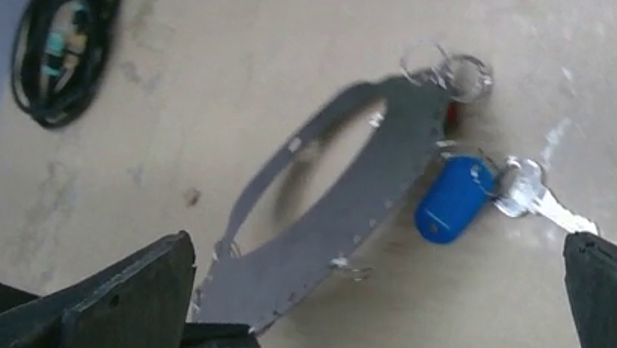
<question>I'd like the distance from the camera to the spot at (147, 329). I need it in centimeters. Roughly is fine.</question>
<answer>About 13 centimeters from the camera.</answer>
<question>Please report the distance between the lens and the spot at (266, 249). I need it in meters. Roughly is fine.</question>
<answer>0.32 meters or so.</answer>
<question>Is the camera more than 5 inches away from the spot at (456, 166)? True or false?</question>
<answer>true</answer>
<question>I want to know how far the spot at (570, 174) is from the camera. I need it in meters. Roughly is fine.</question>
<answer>About 0.26 meters.</answer>
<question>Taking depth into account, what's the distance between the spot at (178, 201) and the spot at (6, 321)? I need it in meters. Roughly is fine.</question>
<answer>Somewhere around 0.37 meters.</answer>
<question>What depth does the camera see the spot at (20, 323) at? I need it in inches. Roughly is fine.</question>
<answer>Approximately 4 inches.</answer>
